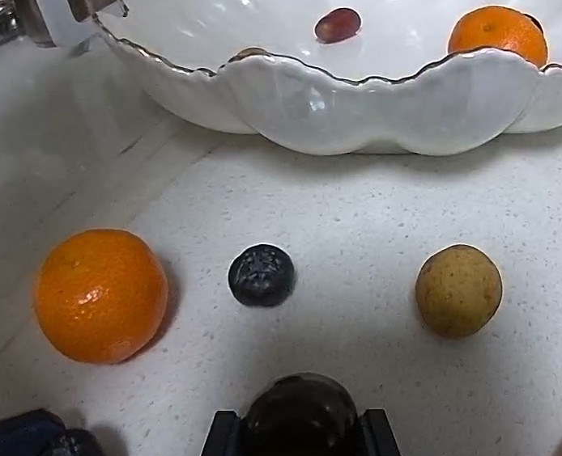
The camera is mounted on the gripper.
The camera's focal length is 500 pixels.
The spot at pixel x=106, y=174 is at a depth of 24 cm.
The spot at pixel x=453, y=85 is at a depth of 13 cm.
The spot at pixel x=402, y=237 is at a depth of 18 cm.
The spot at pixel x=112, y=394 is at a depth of 15 cm.
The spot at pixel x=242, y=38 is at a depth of 30 cm.
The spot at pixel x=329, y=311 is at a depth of 16 cm.
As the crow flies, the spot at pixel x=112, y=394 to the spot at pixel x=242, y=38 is 23 cm.
